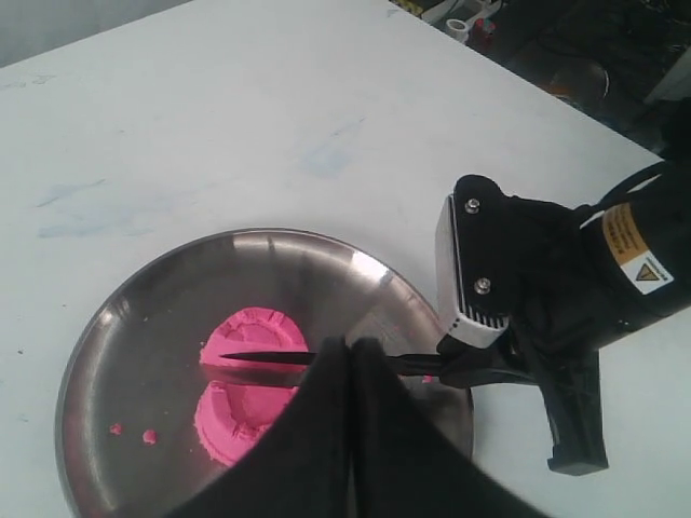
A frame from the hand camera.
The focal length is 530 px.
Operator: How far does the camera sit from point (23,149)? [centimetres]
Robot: Around 46.3 cm.
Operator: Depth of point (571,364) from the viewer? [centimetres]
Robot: The depth is 22.2 cm.
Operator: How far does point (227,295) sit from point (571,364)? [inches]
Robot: Best guess: 10.1 in.
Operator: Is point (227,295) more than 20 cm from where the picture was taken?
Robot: yes
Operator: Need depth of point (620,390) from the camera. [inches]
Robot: 16.5 in.
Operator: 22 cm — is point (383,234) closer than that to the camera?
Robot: no
